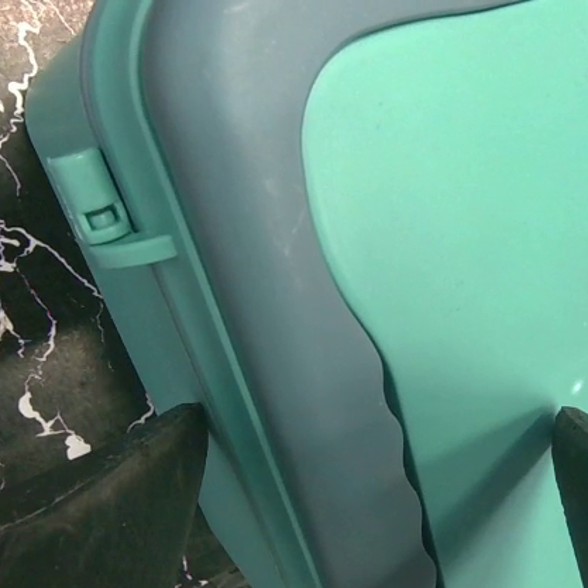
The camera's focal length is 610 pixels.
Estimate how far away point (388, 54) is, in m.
0.096
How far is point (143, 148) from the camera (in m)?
0.089
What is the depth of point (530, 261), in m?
0.126
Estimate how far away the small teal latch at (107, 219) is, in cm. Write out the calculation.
Physical span ≈ 2.2 cm
Edge pixels: (56, 157), (144, 264)
Apparent span = √((144 − 56)² + (264 − 157)²) = 139 px
Depth = focal length × physical span / apparent span = 610 × 2.2 / 139 = 9.7 cm
